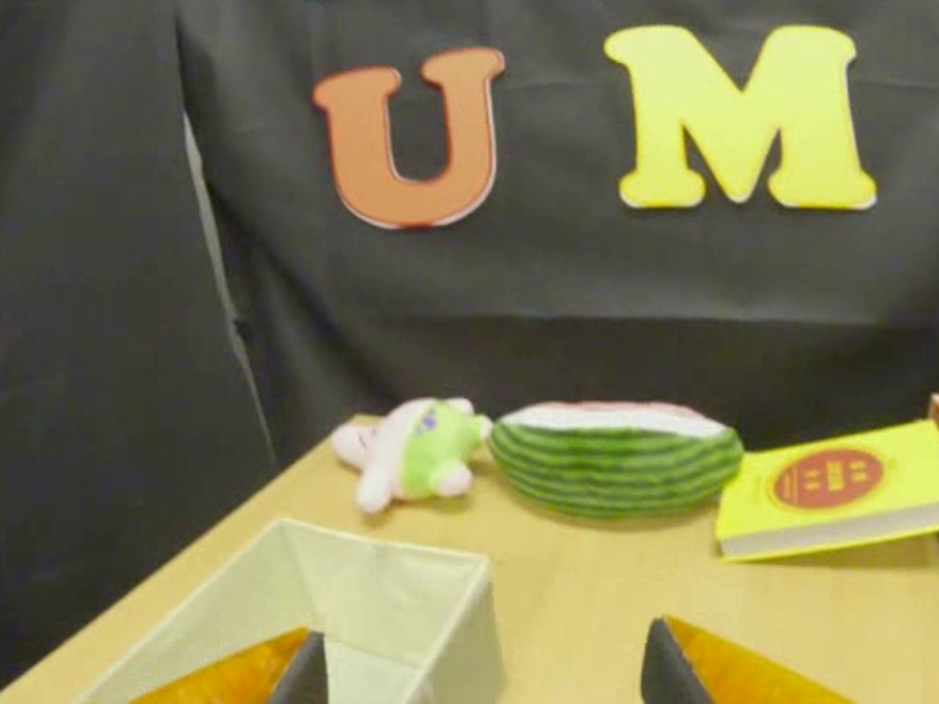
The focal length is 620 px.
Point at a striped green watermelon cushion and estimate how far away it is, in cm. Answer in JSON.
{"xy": [617, 460], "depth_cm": 64.5}
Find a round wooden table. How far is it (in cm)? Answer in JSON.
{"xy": [922, 651], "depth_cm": 41.5}
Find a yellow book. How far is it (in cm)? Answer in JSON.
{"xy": [836, 489], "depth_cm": 57.8}
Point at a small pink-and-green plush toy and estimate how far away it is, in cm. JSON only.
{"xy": [411, 447], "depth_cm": 74.1}
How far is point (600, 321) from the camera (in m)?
0.869
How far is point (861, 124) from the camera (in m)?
0.617
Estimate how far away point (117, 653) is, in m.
0.525
